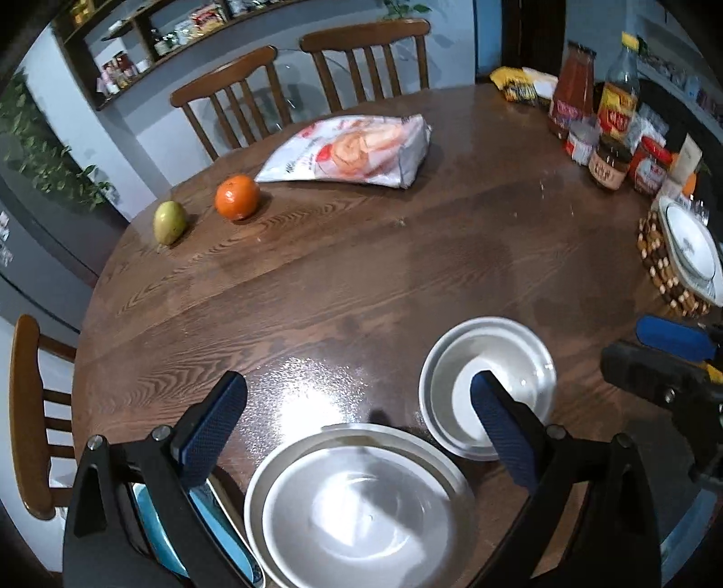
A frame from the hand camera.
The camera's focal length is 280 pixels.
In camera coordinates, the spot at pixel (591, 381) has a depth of 0.168 metres.
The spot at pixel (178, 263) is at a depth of 0.317 metres.
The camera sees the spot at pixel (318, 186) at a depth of 0.327 metres.
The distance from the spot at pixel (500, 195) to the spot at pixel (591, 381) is 0.218 metres.
